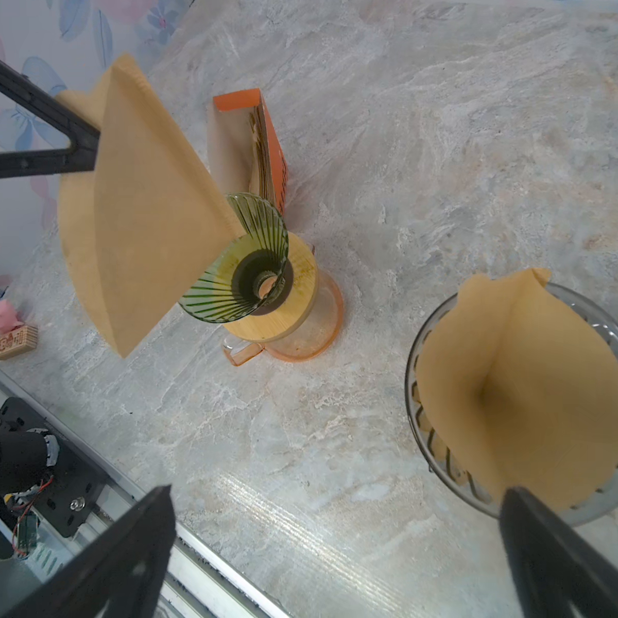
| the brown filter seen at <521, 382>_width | 84mm |
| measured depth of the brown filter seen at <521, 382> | 207mm |
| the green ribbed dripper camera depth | 304mm |
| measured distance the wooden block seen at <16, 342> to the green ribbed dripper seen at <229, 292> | 395mm |
